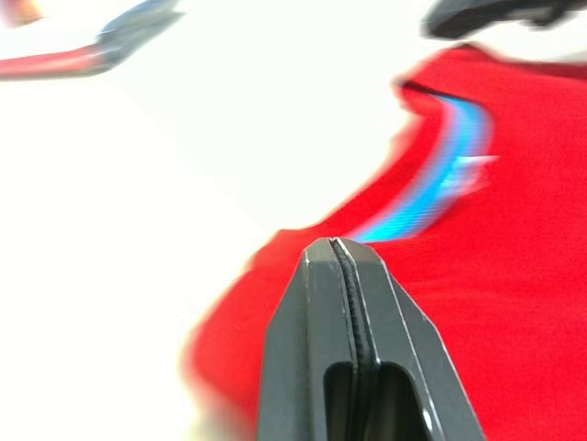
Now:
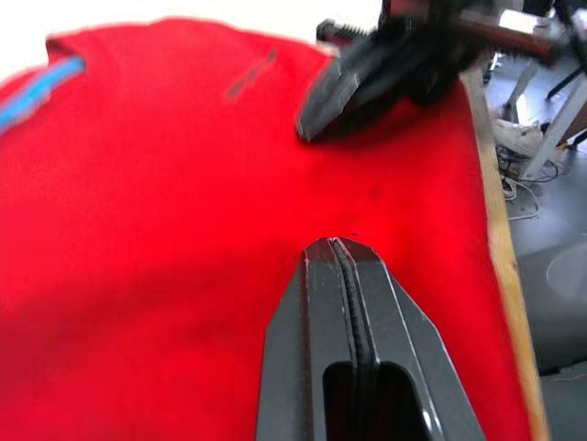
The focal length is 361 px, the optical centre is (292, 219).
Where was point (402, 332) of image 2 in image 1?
on the gripper
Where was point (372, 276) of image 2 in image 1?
on the gripper
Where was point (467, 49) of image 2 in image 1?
out of view
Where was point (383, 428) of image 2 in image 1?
on the gripper
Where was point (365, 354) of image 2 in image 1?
on the gripper
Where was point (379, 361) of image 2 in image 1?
on the gripper
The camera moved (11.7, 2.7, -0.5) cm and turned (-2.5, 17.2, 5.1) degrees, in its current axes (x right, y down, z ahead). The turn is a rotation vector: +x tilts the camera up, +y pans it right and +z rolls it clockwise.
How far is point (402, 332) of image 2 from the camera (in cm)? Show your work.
Match in image 1: it moves with the camera, so can't triangulate
Estimated depth ~ 6.1 cm
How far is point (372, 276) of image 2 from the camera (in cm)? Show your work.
Match in image 1: it moves with the camera, so can't triangulate
Estimated depth ~ 7.1 cm
